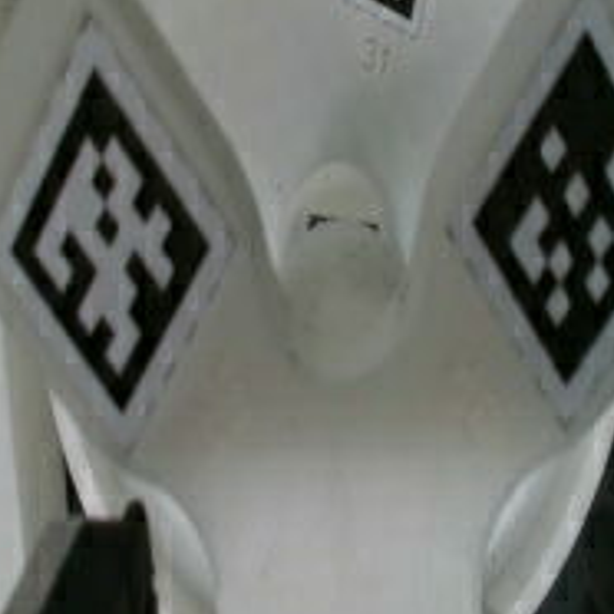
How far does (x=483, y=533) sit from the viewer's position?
0.08 meters

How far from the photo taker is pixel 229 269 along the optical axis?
0.07 metres

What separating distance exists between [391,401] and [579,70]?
3.5cm

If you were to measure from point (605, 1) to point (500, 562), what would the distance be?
16.3cm

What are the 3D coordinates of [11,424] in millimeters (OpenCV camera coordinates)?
(-96, 21, 177)

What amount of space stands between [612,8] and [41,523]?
195 millimetres

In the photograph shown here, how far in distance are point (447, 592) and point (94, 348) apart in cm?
5.5

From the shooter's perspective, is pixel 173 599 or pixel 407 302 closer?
pixel 407 302

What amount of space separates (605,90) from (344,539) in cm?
5.0

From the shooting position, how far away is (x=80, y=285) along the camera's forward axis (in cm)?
7.5

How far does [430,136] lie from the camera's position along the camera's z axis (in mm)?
179

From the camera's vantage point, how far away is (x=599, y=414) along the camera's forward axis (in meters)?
0.07

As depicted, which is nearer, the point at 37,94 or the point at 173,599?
the point at 37,94

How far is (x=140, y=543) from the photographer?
77 mm

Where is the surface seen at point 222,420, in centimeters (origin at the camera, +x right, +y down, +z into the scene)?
(-1.2, 0.9, 7.7)

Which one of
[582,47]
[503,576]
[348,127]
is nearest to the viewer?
[582,47]

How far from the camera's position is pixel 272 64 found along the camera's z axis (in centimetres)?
17.7

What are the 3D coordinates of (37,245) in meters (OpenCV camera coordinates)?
(-0.037, -0.005, 0.074)

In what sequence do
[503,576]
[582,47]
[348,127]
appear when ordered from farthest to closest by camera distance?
[503,576]
[348,127]
[582,47]

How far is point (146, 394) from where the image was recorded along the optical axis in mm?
77

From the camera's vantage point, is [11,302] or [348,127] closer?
[11,302]

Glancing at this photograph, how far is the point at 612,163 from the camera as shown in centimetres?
6.6

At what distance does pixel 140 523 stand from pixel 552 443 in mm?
60
